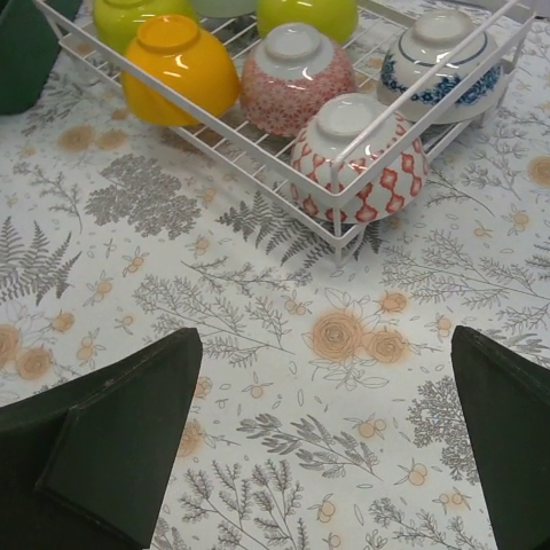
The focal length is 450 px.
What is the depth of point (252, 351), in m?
0.367
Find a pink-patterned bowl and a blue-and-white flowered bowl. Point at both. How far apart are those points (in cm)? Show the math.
Pink-patterned bowl: pixel (297, 69), depth ≈ 38.1 cm
Blue-and-white flowered bowl: pixel (439, 29), depth ≈ 37.6 cm
Offset in the image plane ≈ 12.4 cm
Depth offset = 38.1 − 37.6 = 0.5 cm
Straight-line distance = √(offset in the image plane² + depth offset²) = √(12.4² + 0.5²) = 12.4 cm
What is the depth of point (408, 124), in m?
0.345
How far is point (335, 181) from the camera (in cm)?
28.5
